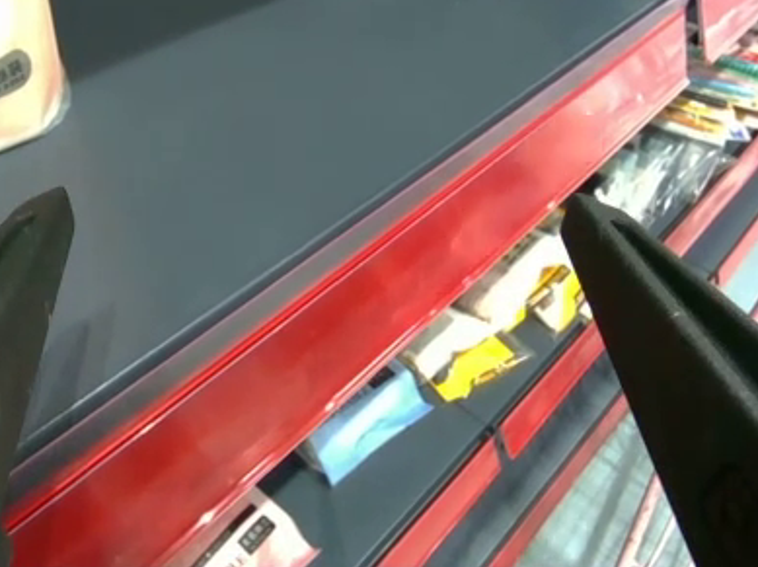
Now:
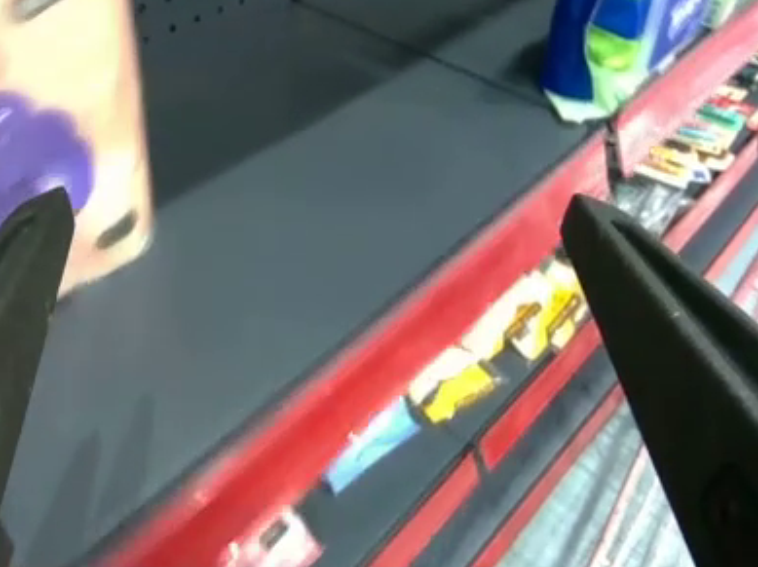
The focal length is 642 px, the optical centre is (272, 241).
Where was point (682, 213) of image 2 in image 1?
[723, 172]
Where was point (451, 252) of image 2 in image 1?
[493, 125]
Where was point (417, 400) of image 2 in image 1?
[428, 375]
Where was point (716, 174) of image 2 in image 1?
[755, 133]
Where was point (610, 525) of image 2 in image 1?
[639, 522]
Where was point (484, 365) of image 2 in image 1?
[503, 337]
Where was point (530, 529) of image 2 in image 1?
[549, 526]
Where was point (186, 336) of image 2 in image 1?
[101, 231]
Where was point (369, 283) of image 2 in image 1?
[376, 162]
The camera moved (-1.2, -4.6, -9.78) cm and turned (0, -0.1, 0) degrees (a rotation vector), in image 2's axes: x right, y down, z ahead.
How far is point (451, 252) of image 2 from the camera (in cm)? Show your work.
In image 1: (493, 125)
Lens distortion: small
Corrected for the turn = (493, 125) rotated by (0, 0.1, 0) degrees = (494, 125)
Shift in y = 125 − 252 = -127 px
Pixels from centre = 125 − 241 = -116 px
Depth = (focal length × move down − pixels from centre × move ahead) / shift = (642 × (-4.6) − (-116) × (-9.78)) / (-127) = (-2953.2 − 1134.48) / (-127) = -4087.68 / (-127) = 32.2 cm
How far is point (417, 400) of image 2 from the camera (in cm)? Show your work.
In image 1: (428, 375)
Lens distortion: small
Corrected for the turn = (428, 375) rotated by (0, 0.1, 0) degrees = (429, 375)
Shift in y = 375 − 400 = -25 px
Pixels from centre = 375 − 241 = 134 px
Depth = (focal length × move down − pixels from centre × move ahead) / shift = (642 × (-4.6) − 134 × (-9.78)) / (-25) = (-2953.2 − (-1310.52)) / (-25) = -1642.68 / (-25) = 65.7 cm
